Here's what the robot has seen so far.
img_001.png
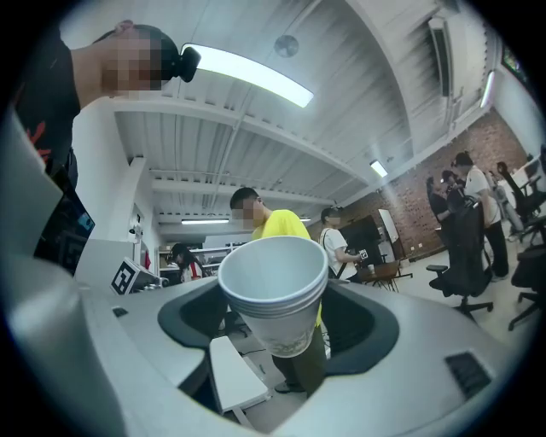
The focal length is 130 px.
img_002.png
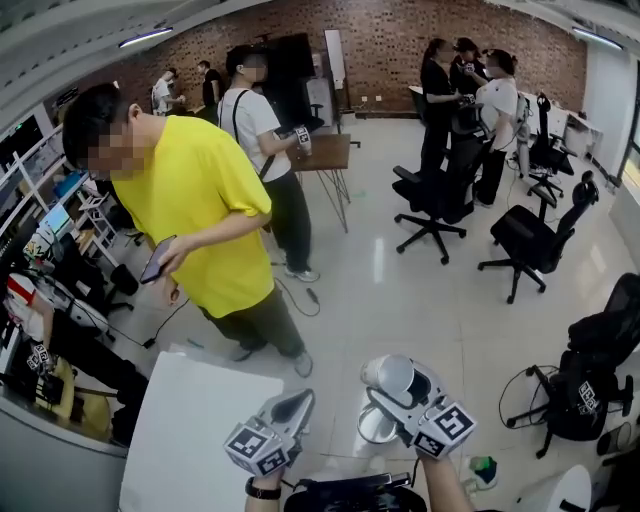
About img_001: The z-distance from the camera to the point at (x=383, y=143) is 223 cm.
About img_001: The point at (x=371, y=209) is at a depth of 358 cm.
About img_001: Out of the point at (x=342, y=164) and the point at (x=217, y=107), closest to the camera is the point at (x=217, y=107).
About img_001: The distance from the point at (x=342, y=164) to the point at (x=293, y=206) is 227 cm.
